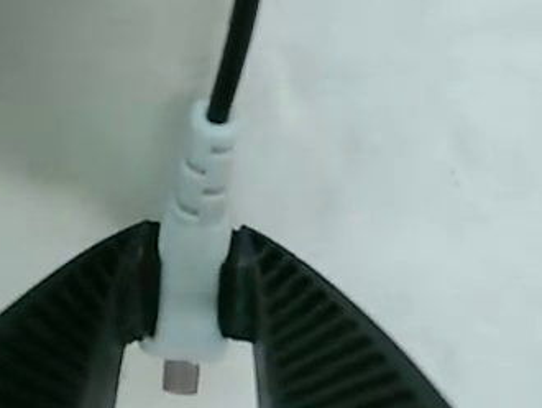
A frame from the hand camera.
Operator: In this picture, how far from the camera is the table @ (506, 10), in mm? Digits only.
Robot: 107
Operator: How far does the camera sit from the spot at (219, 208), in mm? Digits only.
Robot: 123
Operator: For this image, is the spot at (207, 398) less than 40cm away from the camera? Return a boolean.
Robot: True
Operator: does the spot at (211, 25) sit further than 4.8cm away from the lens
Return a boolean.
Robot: True
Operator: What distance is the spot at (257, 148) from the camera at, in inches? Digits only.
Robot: 4.9
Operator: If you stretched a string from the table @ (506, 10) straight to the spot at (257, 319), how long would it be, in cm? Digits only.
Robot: 5.7
